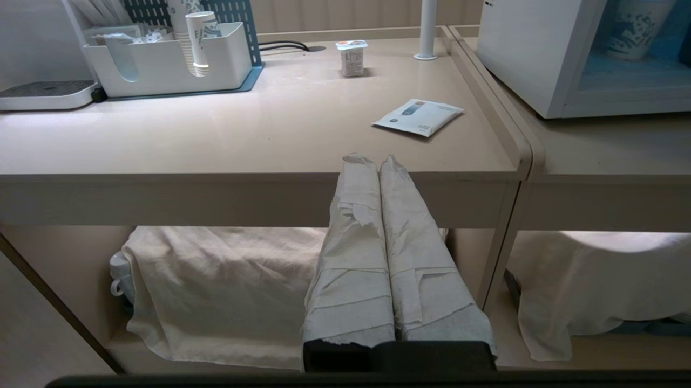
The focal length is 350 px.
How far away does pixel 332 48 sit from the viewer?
936 millimetres

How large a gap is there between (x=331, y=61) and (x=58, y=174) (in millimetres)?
586

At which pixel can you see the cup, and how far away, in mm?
(352, 57), 715 mm

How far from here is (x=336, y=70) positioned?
2.537 feet

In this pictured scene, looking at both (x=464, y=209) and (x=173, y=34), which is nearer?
(x=464, y=209)

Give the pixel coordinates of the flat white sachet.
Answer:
[418, 117]

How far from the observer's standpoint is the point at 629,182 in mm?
420

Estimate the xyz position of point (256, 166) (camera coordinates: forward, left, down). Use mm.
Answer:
(466, 120, -38)

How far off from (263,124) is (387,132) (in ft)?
0.67

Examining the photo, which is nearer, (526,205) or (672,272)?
(526,205)

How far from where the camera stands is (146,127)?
23.10 inches

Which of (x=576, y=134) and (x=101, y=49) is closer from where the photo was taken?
(x=576, y=134)

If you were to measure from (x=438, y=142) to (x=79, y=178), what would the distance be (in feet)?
1.65

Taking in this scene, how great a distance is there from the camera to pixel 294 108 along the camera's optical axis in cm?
61.6

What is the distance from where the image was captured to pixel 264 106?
2.077 ft

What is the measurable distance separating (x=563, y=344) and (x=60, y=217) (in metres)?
0.97

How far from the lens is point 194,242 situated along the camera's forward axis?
31.63 inches

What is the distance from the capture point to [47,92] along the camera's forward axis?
2.250ft

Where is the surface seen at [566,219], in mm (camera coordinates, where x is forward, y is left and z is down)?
(471, -298, 32)
